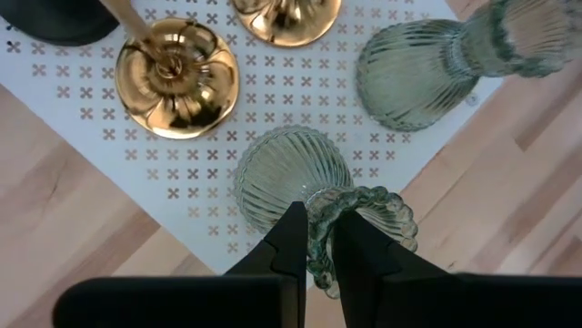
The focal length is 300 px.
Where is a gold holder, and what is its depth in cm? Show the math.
Location: (287, 23)
Edges: (243, 23), (332, 23)
Size in the image = 332 - 243 = 89 px
True size: about 5.5 cm
Distance = focal length * true size / size in the image = 300 * 5.5 / 89 = 18.5 cm
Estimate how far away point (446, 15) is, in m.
0.199
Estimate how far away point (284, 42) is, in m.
0.182
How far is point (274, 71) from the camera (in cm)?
18.8
